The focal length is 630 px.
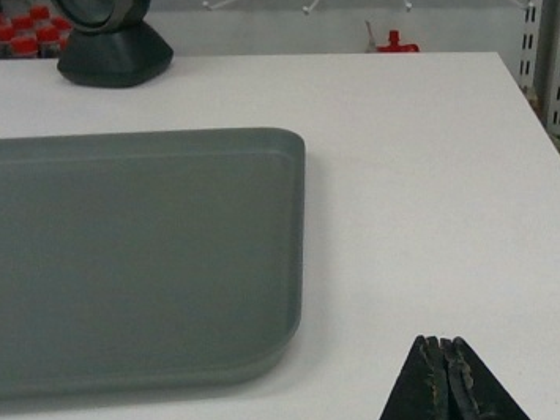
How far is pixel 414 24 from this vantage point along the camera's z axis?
3.688 ft

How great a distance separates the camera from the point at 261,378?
292 millimetres

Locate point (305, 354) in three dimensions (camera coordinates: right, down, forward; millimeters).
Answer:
(13, 69, 302)

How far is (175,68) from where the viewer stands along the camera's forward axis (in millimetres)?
697

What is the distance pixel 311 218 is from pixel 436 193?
9.1 centimetres

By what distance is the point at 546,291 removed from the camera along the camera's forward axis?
0.328m

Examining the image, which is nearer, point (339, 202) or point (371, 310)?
point (371, 310)

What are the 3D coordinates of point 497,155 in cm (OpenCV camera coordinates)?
(16.9, -4.3, 47.2)

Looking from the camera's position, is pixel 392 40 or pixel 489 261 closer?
pixel 489 261

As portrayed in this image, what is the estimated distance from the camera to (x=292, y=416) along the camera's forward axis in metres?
0.271

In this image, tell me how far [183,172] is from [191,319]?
16.4 centimetres

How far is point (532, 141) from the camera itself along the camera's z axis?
0.490 m

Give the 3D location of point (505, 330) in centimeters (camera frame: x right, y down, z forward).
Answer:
(11.3, 6.1, 30.4)

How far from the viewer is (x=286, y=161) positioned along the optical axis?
1.547ft

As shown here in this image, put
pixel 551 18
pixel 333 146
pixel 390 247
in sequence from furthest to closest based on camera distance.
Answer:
pixel 551 18
pixel 333 146
pixel 390 247

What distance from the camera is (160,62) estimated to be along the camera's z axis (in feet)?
2.212

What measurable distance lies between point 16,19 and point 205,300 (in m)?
0.898

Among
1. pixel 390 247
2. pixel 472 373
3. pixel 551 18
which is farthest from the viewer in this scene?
pixel 551 18

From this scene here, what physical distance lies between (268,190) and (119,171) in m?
0.117

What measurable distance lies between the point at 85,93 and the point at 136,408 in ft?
1.419

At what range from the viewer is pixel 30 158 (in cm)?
50.4

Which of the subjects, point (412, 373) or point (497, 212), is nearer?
point (412, 373)

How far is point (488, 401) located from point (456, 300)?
260 millimetres
